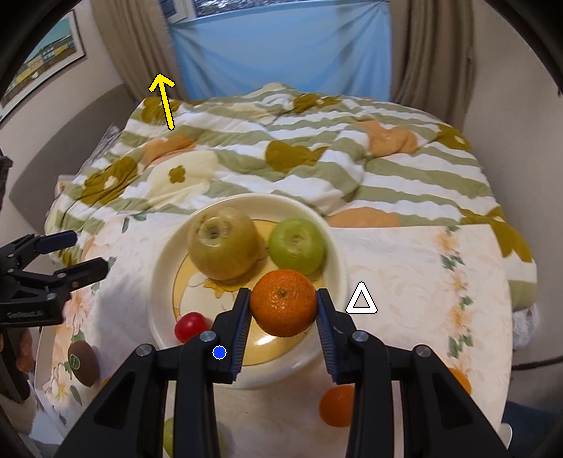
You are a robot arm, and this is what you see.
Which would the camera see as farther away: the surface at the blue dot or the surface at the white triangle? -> the surface at the white triangle
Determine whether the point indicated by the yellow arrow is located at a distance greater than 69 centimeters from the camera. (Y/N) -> Y
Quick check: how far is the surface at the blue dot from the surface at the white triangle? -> 16 centimeters
